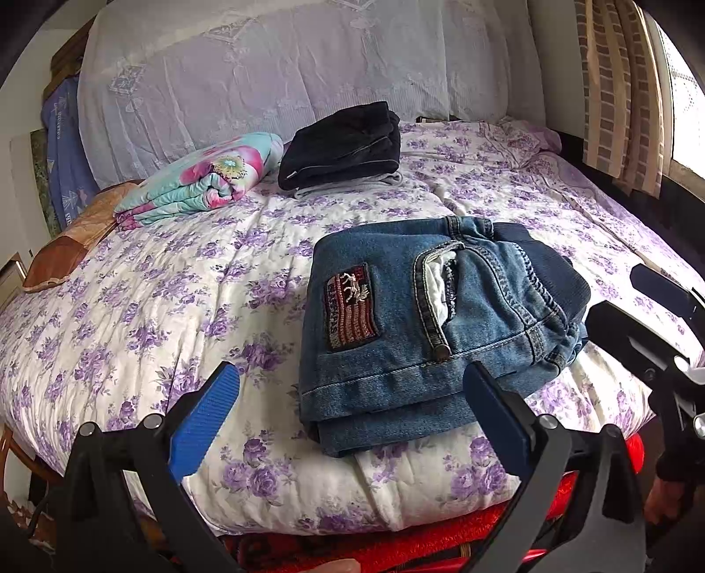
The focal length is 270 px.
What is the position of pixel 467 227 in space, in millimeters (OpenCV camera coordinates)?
(96, -51, 204)

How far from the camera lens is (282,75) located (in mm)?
691

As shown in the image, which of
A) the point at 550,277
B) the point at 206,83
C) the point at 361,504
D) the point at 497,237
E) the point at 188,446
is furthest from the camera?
the point at 206,83

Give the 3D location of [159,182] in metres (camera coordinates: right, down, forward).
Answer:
(-0.505, -0.282, 0.546)

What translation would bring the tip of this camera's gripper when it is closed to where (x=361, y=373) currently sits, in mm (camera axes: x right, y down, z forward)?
(7, 12, 14)

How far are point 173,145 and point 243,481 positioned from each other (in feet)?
3.68

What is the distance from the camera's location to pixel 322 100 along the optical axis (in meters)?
0.76

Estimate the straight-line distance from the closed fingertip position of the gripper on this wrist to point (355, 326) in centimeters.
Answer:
3.2

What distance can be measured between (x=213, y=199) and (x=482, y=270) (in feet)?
1.89

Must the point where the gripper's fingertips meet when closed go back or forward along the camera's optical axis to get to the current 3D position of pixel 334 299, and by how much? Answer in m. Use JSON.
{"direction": "forward", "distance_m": 0.052}

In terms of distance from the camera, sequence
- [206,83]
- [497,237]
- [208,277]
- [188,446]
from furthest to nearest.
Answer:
[206,83], [208,277], [497,237], [188,446]

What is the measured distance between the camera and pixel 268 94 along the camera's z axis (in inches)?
28.67

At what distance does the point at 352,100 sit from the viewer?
2.467 feet

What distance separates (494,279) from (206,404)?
0.17 metres

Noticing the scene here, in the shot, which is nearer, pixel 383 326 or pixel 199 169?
pixel 383 326

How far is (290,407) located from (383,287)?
0.367 ft

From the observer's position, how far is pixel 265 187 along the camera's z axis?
2.052ft

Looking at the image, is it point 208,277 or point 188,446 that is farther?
point 208,277

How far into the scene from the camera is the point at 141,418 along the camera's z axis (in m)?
0.16

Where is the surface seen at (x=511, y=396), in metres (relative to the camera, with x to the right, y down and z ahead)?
(0.055, 0.037, 0.076)

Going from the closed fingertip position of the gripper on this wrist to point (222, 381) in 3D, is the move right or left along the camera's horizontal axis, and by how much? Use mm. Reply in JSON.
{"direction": "left", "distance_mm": 50}

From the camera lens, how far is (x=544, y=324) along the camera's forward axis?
139mm

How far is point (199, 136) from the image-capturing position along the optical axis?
0.78 metres

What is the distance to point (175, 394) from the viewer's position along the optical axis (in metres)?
0.19

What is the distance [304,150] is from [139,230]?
1.481ft

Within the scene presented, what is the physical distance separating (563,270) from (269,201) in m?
0.54

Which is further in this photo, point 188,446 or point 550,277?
point 550,277
